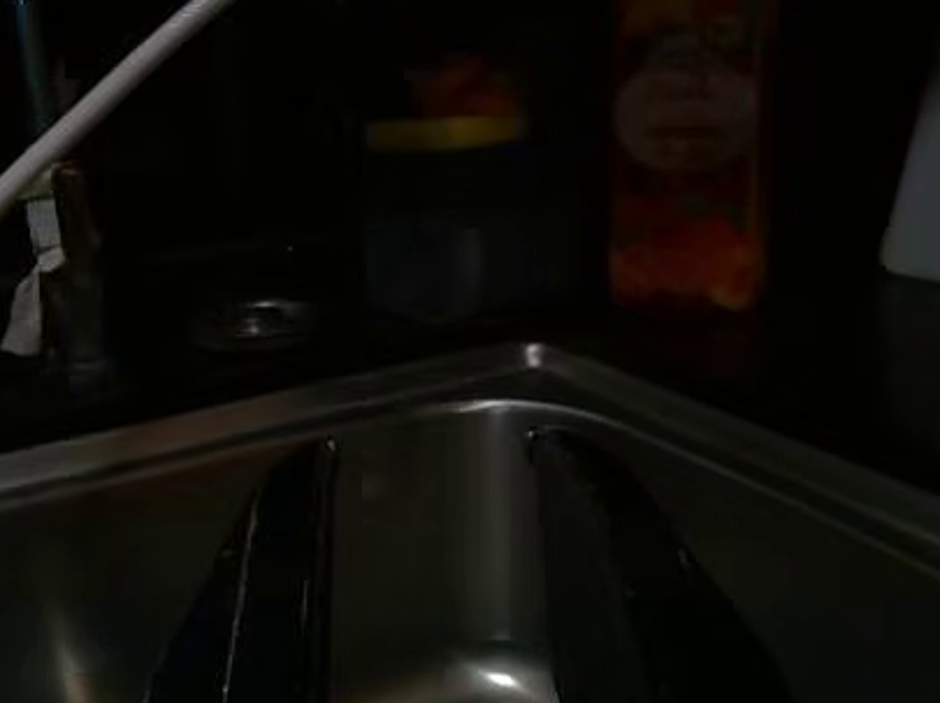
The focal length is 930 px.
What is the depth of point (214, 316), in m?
0.58
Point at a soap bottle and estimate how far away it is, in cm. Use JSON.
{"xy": [695, 8], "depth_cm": 52.5}
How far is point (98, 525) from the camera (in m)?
0.48
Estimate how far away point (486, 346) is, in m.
0.58
